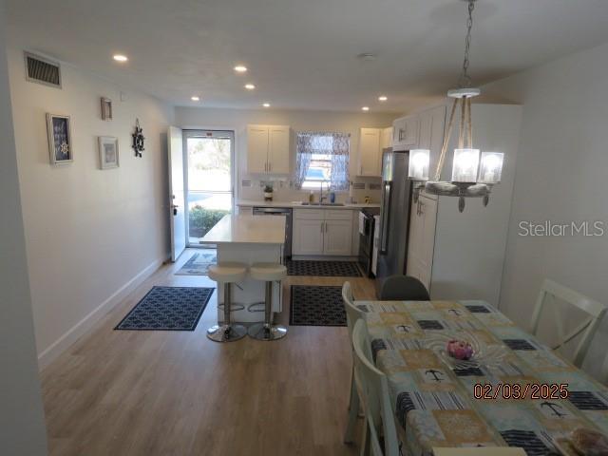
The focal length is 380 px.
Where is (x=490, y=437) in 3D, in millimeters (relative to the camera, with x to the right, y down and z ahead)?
(642, 721, 1312)

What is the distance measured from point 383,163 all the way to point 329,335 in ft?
7.70

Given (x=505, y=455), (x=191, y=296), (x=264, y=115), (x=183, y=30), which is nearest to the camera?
(x=505, y=455)

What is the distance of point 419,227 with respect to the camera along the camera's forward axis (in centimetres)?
375

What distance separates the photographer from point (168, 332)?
360 cm

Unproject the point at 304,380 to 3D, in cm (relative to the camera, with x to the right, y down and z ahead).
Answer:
(0, 117, 293)

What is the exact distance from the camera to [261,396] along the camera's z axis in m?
2.71

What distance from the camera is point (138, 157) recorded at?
474 centimetres

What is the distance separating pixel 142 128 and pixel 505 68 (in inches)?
161

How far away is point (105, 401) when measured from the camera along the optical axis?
260cm

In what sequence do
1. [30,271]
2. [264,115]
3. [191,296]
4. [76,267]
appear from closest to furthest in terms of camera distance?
[30,271]
[76,267]
[191,296]
[264,115]

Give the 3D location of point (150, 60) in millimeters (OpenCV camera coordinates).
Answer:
(-1230, -1344, 3057)

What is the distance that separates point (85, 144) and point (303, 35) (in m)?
2.40

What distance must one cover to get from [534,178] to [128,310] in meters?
4.06

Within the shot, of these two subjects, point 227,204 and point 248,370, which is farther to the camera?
point 227,204

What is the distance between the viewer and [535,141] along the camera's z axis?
303cm

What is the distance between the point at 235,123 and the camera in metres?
6.28

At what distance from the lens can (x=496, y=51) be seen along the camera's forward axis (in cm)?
255

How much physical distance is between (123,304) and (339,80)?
3.29 meters

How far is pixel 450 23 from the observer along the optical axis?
6.61ft

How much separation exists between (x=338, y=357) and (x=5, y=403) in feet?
8.26

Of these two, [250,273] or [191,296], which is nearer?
[250,273]

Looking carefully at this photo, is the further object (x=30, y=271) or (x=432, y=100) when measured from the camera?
(x=432, y=100)
